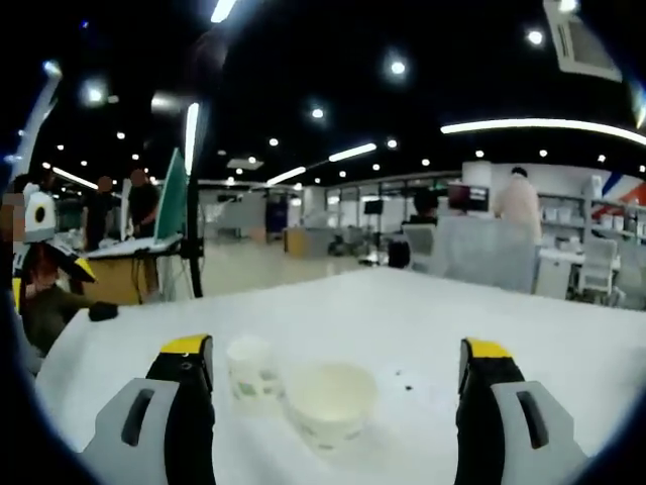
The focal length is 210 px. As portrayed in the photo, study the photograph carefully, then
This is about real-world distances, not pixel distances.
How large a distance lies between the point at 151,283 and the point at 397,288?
6.732 feet

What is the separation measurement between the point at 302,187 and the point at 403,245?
3208 mm

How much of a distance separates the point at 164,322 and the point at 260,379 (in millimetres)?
333

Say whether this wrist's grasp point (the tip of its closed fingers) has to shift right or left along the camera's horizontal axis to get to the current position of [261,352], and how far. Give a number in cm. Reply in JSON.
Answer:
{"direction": "left", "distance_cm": 8.1}

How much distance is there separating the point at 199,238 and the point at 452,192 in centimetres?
267.6

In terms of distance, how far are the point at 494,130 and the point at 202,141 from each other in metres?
4.515

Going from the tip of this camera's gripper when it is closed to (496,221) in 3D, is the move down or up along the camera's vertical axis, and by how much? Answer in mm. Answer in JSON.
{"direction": "up", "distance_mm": 148}

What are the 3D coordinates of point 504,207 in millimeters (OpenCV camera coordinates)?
(1563, -351, 1473)

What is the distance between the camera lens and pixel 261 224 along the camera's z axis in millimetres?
5831

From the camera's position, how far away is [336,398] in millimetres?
128

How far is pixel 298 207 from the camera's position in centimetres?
582.1

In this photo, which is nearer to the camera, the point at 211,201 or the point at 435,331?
the point at 435,331

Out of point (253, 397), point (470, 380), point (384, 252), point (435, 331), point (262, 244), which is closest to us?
point (470, 380)

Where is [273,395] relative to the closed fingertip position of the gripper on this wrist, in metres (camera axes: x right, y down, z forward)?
(-0.073, 0.099, 0.047)

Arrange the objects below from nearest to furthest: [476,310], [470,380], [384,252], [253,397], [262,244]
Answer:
[470,380] → [253,397] → [476,310] → [384,252] → [262,244]

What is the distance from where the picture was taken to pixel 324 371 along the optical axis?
0.161 meters

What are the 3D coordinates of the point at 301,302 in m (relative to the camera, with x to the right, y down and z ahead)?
(-0.081, 0.145, 0.531)

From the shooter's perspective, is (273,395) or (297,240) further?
(297,240)

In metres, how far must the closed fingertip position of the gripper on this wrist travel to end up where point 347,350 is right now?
0.227

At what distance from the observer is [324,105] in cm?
283.4

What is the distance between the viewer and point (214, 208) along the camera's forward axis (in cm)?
567.5

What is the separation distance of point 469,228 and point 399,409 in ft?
2.509

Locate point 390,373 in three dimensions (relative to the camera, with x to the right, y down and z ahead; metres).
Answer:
(0.081, 0.180, 0.257)

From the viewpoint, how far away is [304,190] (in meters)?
5.677

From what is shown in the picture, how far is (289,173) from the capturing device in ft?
18.399

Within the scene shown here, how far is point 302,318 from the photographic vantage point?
0.439 metres

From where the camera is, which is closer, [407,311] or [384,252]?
[407,311]
